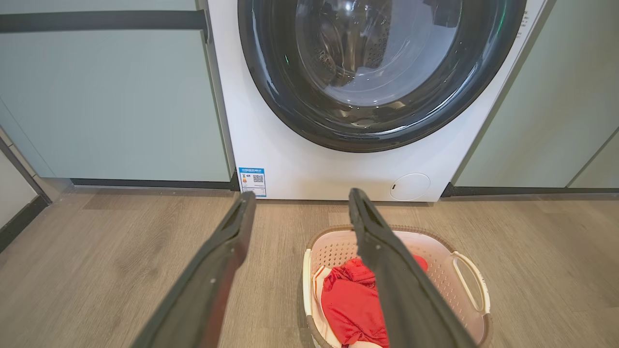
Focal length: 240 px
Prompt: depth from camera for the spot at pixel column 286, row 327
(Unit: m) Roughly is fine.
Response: 0.47

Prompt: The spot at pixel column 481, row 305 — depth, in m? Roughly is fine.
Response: 0.37

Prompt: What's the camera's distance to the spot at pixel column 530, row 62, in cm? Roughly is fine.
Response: 48

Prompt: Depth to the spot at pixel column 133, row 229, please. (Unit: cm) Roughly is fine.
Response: 64

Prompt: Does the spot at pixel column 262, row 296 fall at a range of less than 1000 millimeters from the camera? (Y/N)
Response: Y

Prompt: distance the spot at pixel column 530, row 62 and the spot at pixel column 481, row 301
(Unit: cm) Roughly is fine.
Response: 49

